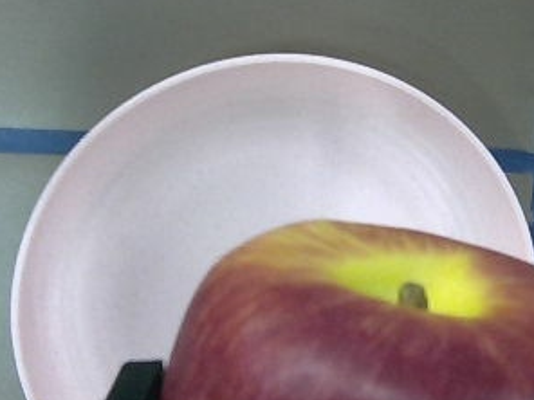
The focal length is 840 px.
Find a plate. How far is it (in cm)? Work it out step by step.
Position in the image: (233, 148)
Endpoints: (11, 309), (462, 122)
Size in pixels = sqrt((462 - 11)**2 + (309 - 122)**2) = 488 px
Physical size ~ 17.7 cm
Distance = focal length * physical size / size in pixels = 840 * 17.7 / 488 = 30.5 cm
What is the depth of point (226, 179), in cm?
32.8
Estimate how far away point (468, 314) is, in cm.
12.5
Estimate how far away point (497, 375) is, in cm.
10.8
